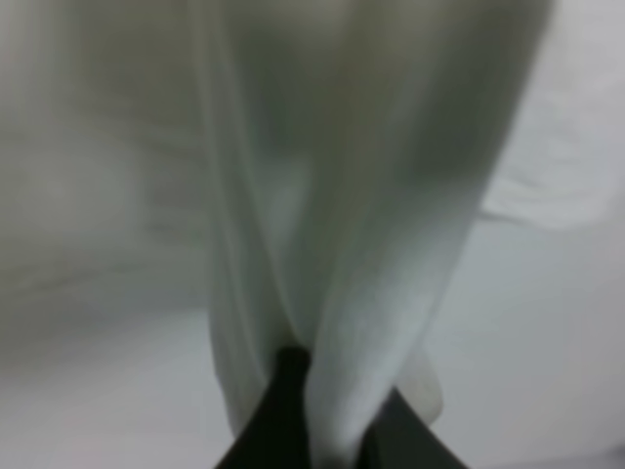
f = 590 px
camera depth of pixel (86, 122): 145 mm
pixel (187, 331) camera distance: 207 mm
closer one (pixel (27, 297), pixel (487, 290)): Pixel (27, 297)
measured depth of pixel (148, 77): 143 mm
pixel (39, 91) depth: 136 mm
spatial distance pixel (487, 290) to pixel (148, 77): 165 mm
